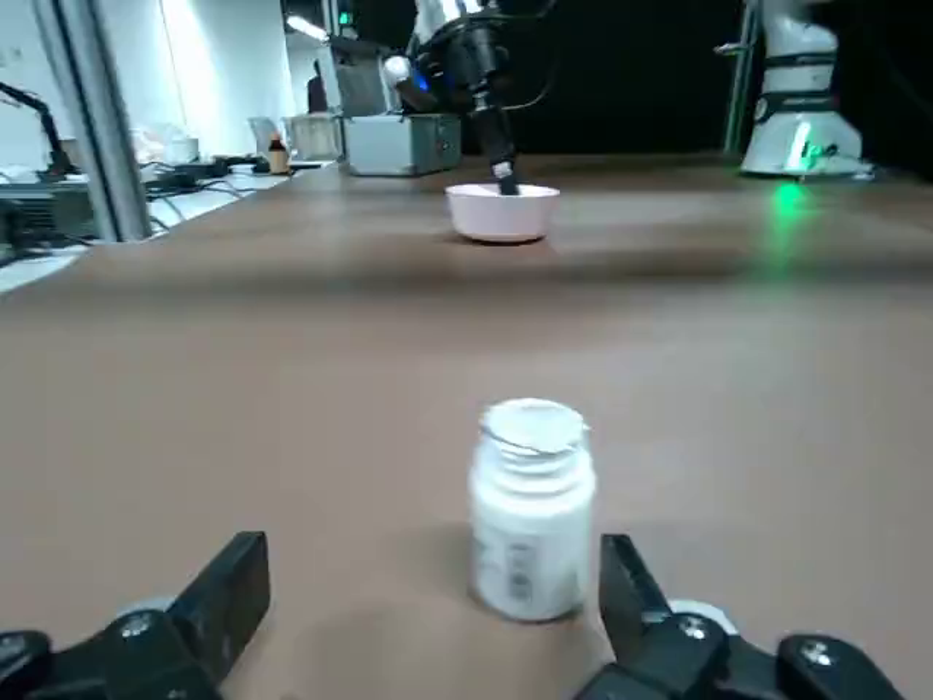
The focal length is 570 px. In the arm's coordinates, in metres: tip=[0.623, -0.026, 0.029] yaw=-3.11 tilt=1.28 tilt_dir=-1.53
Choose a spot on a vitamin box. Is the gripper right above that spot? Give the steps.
Vitamin box: at (532, 511)
Going straight down, the gripper lands at: (445, 606)
Error right in the image ≈ 0.025 m
Error up in the image ≈ -0.006 m, ignoring height (the point only appears above the landing spot because of the viewpoint)
Image right, in the arm's axes = (cos(yaw), sin(yaw)) = (cos(-3.11), sin(-3.11)) = (-1.000, -0.032)
Image up, in the arm's axes = (-sin(yaw), cos(yaw)) = (0.032, -1.000)
Move = error right × image right + error up × image up = 0.025 × (-1.000, -0.032) + (-0.006) × (0.032, -1.000) = (-0.025, 0.005) m
New position = tip + move = (0.623, -0.026) + (-0.025, 0.005) = (0.598, -0.021) m
Distance to move = √((-0.025)² + 0.005²) = 0.025 m
Lined up (within 0.02 m)? 0.025 ≥ 0.02, so no
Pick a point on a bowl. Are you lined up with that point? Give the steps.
Bowl: at (503, 212)
Going straight down, the gripper lands at: (445, 606)
Error right in the image ≈ 0.036 m
Error up in the image ≈ 0.444 m
Image right, in the arm's axes = (cos(yaw), sin(yaw)) = (cos(-3.11), sin(-3.11)) = (-1.000, -0.032)
Image up, in the arm's axes = (-sin(yaw), cos(yaw)) = (0.032, -1.000)
Move = error right × image right + error up × image up = 0.036 × (-1.000, -0.032) + 0.444 × (0.032, -1.000) = (-0.022, -0.445) m
New position = tip + move = (0.623, -0.026) + (-0.022, -0.445) = (0.601, -0.471) m
Distance to move = √((-0.022)² + (-0.445)²) = 0.446 m
Lined up (within 0.02 m)? 0.446 ≥ 0.02, so no
